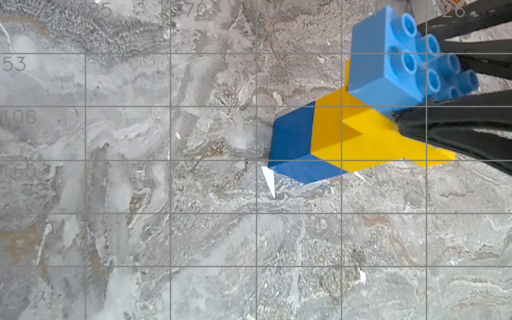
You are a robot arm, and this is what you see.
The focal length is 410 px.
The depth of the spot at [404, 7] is 38.9 centimetres.
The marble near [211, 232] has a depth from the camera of 22.0 centimetres.
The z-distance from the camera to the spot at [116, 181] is 19.9 centimetres.
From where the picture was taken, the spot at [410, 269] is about 30.7 centimetres away.
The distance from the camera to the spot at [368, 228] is 29.0 centimetres.
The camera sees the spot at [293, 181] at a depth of 25.9 centimetres.
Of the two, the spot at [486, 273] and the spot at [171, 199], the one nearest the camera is the spot at [171, 199].
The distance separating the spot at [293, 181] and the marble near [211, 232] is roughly 6.5 centimetres.
